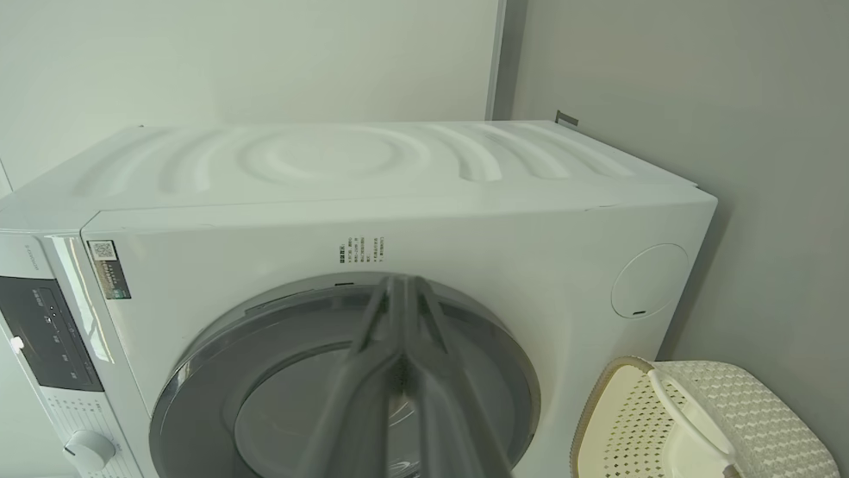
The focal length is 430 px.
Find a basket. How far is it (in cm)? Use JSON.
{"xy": [704, 415], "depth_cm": 38.5}
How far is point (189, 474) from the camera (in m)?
0.433
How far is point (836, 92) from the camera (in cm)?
34.5
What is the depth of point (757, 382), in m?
0.421
